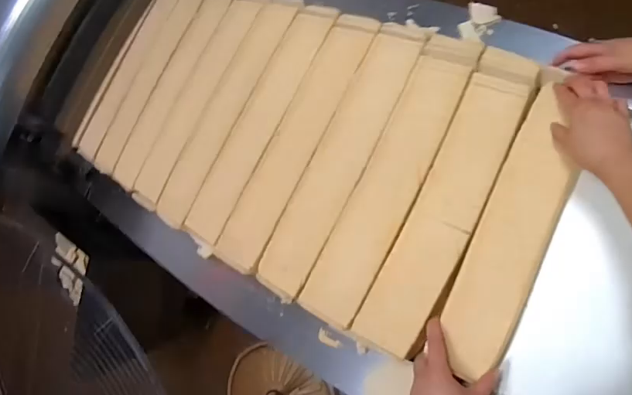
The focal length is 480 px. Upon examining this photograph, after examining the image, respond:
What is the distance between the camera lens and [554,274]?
0.502 meters

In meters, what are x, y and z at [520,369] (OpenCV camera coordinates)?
(0.228, 0.202, 0.492)

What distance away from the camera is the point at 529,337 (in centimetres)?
49.6

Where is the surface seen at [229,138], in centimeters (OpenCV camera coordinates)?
(-13.5, -8.7, 71.3)

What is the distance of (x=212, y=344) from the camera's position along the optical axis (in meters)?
1.571

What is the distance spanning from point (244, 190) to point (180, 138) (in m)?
0.180

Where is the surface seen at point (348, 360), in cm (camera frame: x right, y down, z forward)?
(3.4, 20.4, 58.2)

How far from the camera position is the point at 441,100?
0.567m

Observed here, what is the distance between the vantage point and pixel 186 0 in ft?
2.917

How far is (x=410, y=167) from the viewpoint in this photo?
563 millimetres

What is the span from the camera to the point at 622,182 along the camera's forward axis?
365 millimetres

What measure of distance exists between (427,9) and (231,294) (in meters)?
0.513

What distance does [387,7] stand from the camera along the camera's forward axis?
71.4cm

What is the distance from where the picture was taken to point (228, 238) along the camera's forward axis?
2.181ft
